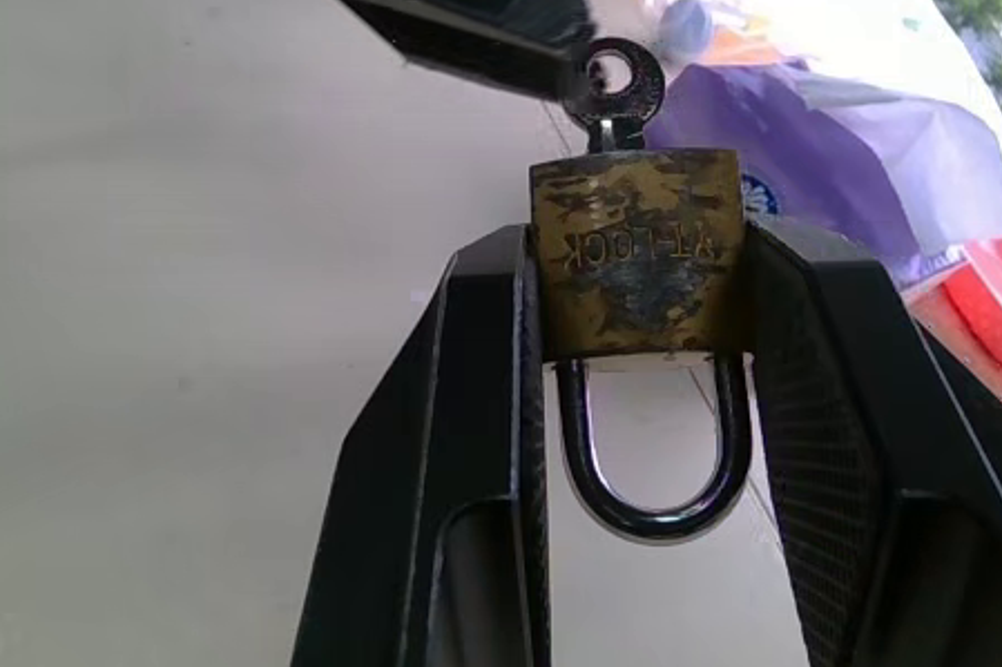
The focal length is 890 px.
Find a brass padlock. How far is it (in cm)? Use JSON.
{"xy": [637, 226], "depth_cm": 9.3}
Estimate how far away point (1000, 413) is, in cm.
6.6
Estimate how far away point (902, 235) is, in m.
0.28
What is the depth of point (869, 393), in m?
0.07
